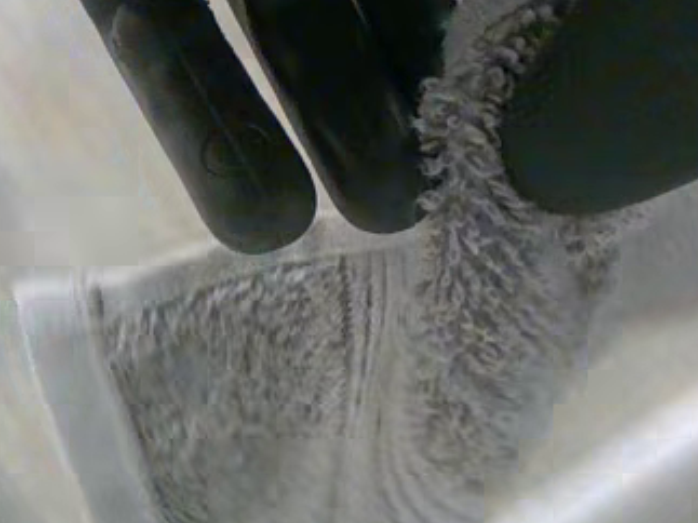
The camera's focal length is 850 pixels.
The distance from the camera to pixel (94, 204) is 609 mm.
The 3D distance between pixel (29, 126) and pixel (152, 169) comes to 85 mm.
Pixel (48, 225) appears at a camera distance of 610 mm.
